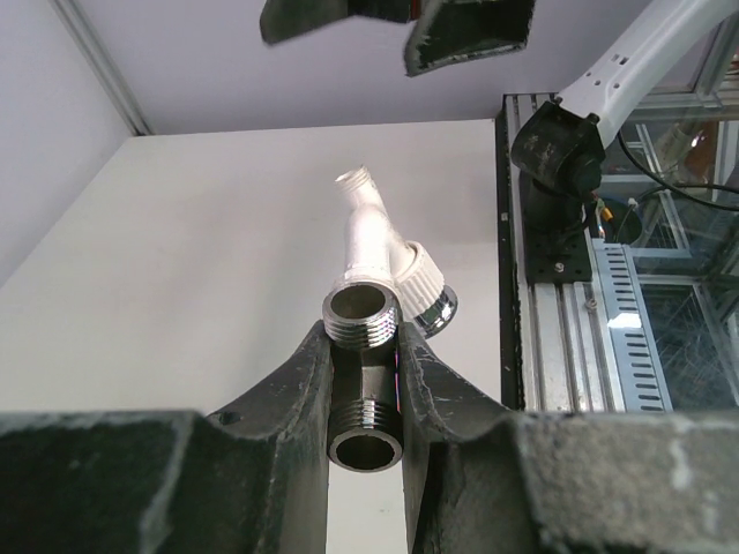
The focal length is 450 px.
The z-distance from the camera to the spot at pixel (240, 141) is 0.814 metres.
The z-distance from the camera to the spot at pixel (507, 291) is 0.527 metres.
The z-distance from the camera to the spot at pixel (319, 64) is 0.775 metres.
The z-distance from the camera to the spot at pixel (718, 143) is 0.636 metres.
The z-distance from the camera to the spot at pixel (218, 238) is 0.650 metres.
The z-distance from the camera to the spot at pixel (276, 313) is 0.544 metres.
